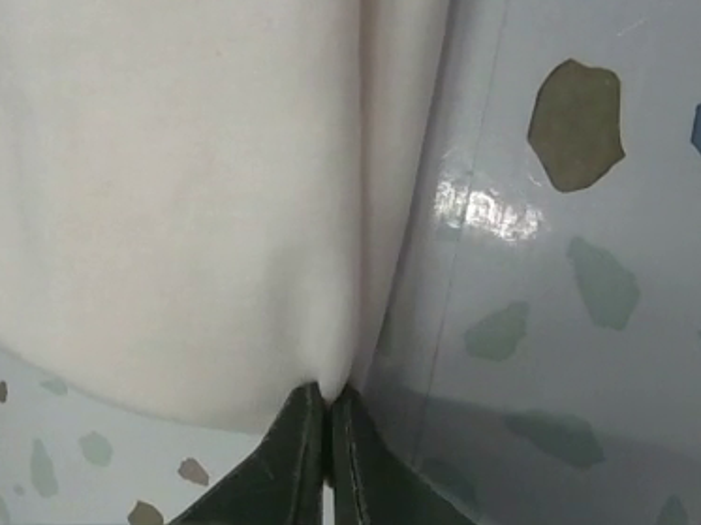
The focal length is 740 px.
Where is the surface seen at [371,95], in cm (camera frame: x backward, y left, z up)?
(-12.0, -0.3, 2.6)

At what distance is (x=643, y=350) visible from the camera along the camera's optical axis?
11.6 cm

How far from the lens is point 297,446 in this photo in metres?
0.11

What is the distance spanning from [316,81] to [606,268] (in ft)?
0.18

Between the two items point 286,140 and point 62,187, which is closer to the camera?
point 286,140

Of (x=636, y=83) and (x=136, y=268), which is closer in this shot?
(x=636, y=83)

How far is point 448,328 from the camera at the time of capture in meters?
0.13

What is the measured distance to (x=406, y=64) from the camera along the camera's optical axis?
0.12m

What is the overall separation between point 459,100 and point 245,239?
0.149 ft

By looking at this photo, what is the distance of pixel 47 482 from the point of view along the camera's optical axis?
0.726 ft

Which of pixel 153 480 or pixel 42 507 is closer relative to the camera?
pixel 153 480

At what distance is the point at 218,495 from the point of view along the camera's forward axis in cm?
8.8

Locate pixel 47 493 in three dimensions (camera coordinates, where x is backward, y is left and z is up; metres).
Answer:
(-0.224, 0.095, -0.072)

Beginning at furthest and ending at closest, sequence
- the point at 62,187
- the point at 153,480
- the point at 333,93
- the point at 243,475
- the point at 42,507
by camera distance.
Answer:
the point at 42,507
the point at 153,480
the point at 62,187
the point at 333,93
the point at 243,475

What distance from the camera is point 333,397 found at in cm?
13.6

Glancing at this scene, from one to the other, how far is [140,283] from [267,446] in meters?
0.06

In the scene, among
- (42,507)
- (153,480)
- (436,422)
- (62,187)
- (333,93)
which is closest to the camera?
(333,93)

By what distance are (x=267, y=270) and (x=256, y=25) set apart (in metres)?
0.04

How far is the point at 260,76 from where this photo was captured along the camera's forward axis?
0.411 feet

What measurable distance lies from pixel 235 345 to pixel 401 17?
0.228 feet

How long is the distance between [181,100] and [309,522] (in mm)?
86

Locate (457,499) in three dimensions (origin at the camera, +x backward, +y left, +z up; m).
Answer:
(-0.142, -0.021, -0.046)

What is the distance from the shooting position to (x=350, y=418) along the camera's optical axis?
0.12 meters
